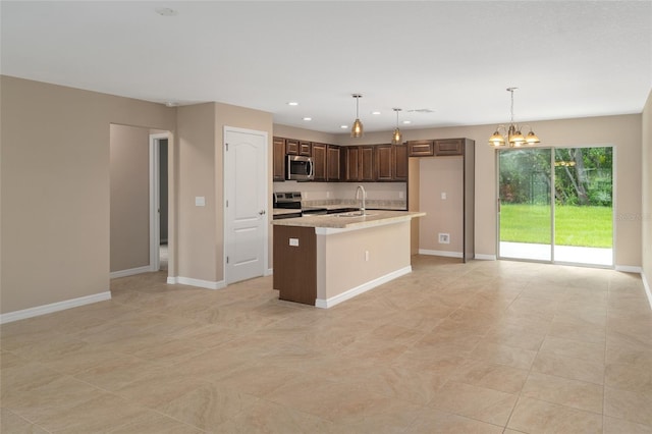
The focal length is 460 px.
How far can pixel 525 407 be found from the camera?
2961mm

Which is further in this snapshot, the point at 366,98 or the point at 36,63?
the point at 366,98

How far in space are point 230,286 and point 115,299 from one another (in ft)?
4.91

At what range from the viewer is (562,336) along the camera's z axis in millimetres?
4344

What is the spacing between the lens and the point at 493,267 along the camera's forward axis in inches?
314

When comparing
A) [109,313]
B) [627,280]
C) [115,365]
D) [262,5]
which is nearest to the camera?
[262,5]

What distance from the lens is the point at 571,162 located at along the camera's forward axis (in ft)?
26.7

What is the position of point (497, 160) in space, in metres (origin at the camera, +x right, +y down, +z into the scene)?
(3.23, -1.06, 8.70)

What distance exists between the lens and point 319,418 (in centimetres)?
284

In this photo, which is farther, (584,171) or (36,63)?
(584,171)

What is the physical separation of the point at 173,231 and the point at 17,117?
2513 mm

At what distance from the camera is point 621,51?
405cm

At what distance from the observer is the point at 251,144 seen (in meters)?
7.02

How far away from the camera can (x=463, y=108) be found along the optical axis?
6.91 meters

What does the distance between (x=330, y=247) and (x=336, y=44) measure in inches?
95.9

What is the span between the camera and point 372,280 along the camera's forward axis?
254 inches

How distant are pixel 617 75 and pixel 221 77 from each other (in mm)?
4253

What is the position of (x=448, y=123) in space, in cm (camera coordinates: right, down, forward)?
(228, -173, 859)

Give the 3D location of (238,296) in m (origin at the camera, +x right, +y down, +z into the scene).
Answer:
(-1.13, 1.04, 5.98)

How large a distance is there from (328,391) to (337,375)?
0.28 m

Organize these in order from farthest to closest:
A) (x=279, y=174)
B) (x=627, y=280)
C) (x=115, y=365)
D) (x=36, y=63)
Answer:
(x=279, y=174) > (x=627, y=280) > (x=36, y=63) > (x=115, y=365)

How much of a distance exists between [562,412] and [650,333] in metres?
2.23

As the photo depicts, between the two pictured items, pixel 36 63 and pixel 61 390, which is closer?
pixel 61 390
